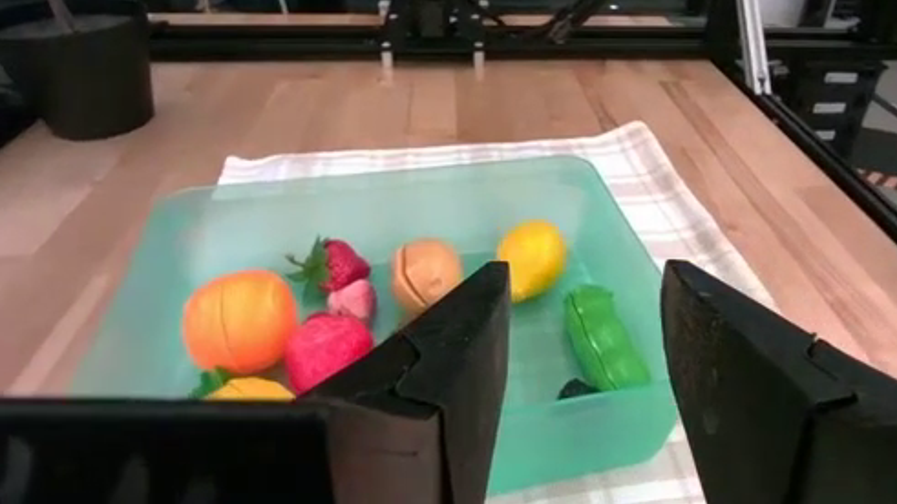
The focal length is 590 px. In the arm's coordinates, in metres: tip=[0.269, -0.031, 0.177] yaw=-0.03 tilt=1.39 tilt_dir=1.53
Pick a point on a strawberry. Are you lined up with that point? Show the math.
Strawberry: pixel (335, 269)
Where the gripper would land if lowered vertically: below the picture
Gap right in the picture ≈ -0.123 m
Gap up in the picture ≈ 0.191 m
Picture right, in the arm's axes = (cos(yaw), sin(yaw)) = (cos(-0.03), sin(-0.03)) = (1.000, -0.030)
Picture up, in the arm's axes = (-sin(yaw), cos(yaw)) = (0.030, 1.000)
Move = gap right × picture right + gap up × picture up = -0.123 × (1.000, -0.030) + 0.191 × (0.030, 1.000) = (-0.117, 0.195) m
Target = tip + move = (0.269, -0.031) + (-0.117, 0.195) = (0.152, 0.164) m
Length of the move = √((-0.117)² + 0.195²) = 0.227 m
Lined up (within 0.02 m)? 0.227 ≥ 0.02, so no
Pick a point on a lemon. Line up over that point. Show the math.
Lemon: pixel (530, 256)
Where the gripper would land if lowered vertically: below the picture
Gap right in the picture ≈ -0.007 m
Gap up in the picture ≈ 0.201 m
Picture right, in the arm's axes = (cos(yaw), sin(yaw)) = (cos(-0.03), sin(-0.03)) = (1.000, -0.030)
Picture up, in the arm's axes = (-sin(yaw), cos(yaw)) = (0.030, 1.000)
Move = gap right × picture right + gap up × picture up = -0.007 × (1.000, -0.030) + 0.201 × (0.030, 1.000) = (-0.001, 0.201) m
Target = tip + move = (0.269, -0.031) + (-0.001, 0.201) = (0.268, 0.170) m
Length of the move = √((-0.001)² + 0.201²) = 0.201 m
Already lined up (within 0.02 m)? 0.201 ≥ 0.02, so no
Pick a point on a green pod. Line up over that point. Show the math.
Green pod: pixel (598, 335)
Where the gripper would land if lowered vertically: below the picture
Gap right in the picture ≈ 0.031 m
Gap up in the picture ≈ 0.148 m
Picture right, in the arm's axes = (cos(yaw), sin(yaw)) = (cos(-0.03), sin(-0.03)) = (1.000, -0.030)
Picture up, in the arm's axes = (-sin(yaw), cos(yaw)) = (0.030, 1.000)
Move = gap right × picture right + gap up × picture up = 0.031 × (1.000, -0.030) + 0.148 × (0.030, 1.000) = (0.035, 0.147) m
Target = tip + move = (0.269, -0.031) + (0.035, 0.147) = (0.304, 0.116) m
Length of the move = √(0.035² + 0.147²) = 0.151 m
Already lined up (within 0.02 m)? 0.151 ≥ 0.02, so no
